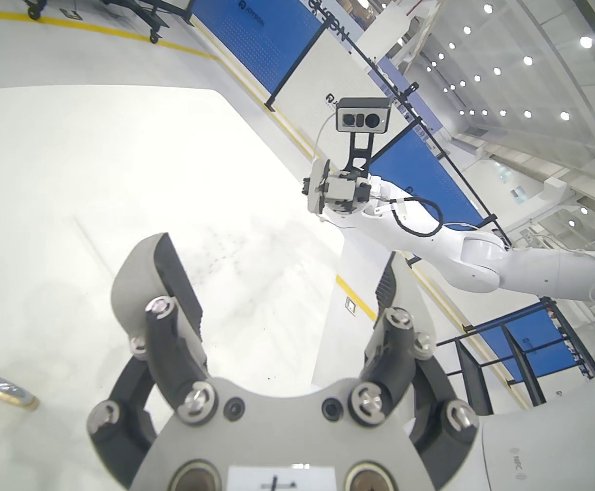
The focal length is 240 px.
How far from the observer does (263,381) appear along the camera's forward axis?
31.4 centimetres

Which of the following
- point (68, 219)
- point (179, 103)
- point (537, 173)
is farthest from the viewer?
point (537, 173)

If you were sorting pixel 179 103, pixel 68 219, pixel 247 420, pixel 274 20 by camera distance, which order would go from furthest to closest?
pixel 274 20 > pixel 179 103 > pixel 68 219 > pixel 247 420

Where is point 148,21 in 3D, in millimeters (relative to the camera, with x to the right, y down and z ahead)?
(-1212, -1834, 1733)

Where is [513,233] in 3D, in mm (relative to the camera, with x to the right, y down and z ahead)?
(3723, -211, 3995)

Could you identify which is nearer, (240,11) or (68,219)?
(68,219)

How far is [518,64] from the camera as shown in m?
3.962

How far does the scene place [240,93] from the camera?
2.534 meters

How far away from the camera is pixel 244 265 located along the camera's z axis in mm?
389

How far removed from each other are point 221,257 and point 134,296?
295mm

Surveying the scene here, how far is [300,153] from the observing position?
292.4cm

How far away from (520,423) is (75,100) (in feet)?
2.659

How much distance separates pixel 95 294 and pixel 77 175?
0.520 feet

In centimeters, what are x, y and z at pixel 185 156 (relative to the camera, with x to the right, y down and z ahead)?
(-20.6, -16.2, 41.7)

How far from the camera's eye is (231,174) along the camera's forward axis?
49.3 centimetres

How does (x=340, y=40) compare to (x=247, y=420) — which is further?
(x=340, y=40)

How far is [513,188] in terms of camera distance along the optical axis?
15.159 feet

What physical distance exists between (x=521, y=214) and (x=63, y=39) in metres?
6.002

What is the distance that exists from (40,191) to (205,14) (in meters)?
3.665

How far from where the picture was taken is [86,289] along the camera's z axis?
22.0cm

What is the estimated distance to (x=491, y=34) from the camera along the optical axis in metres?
3.944

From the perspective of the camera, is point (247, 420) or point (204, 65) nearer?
point (247, 420)

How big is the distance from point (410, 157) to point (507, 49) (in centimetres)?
376.9
